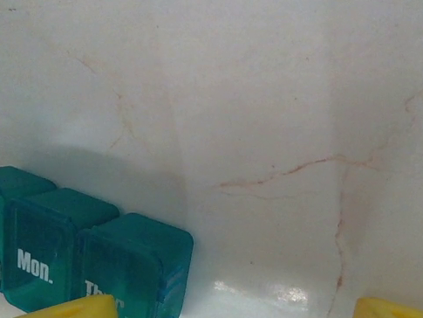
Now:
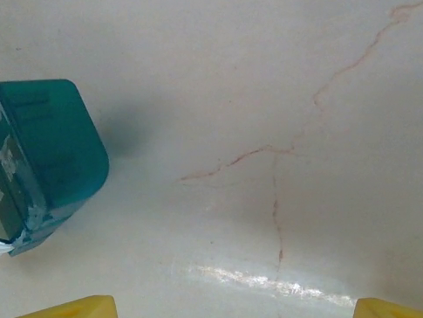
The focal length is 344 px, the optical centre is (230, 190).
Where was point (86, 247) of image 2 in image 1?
hidden
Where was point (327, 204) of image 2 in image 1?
[406, 229]
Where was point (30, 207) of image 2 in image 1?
moved
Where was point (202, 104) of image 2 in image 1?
[258, 98]
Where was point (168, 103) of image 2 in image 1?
[213, 93]
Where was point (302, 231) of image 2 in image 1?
[370, 257]
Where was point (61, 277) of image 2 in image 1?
hidden
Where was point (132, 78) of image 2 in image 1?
[166, 58]
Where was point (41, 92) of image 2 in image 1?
moved
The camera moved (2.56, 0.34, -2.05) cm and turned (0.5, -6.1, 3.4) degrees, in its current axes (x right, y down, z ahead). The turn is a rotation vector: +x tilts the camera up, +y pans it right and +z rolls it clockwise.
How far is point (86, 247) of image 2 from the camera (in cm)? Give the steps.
Match in image 1: hidden, so can't triangulate
Depth ≈ 15.4 cm
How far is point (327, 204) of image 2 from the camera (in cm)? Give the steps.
Match in image 1: (406, 229)
Lens distortion: small
Corrected for the turn = (406, 229) rotated by (-0.5, 6.1, -3.4) degrees = (458, 222)
Disparity in x = 458 - 327 = 131 px
Pixels from centre = 458 - 230 = 228 px
Depth = (focal length × move right - pixels from centre × move ahead) / disparity = (344 × 2.56 - 228 × (-2.05)) / 131 = (880.64 - (-467.4)) / 131 = 1348.04 / 131 = 10.3 cm
